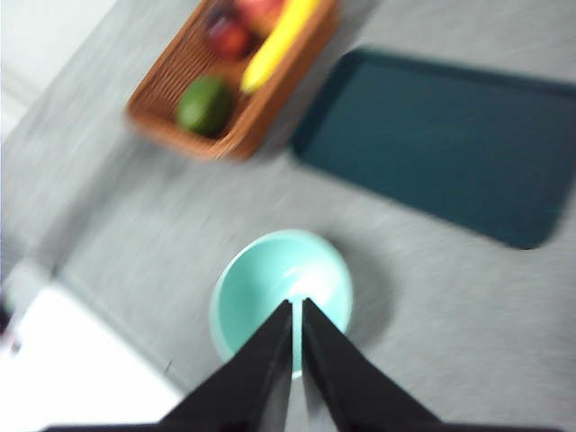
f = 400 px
the teal bowl near <280, 292> vs point <34, 298> closest	The teal bowl near <280, 292>.
point <27, 245> vs point <316, 256> closest	Point <316, 256>.
point <394, 213> vs point <43, 46> closest	Point <394, 213>.
point <198, 162> vs point <327, 284> closest	Point <327, 284>.
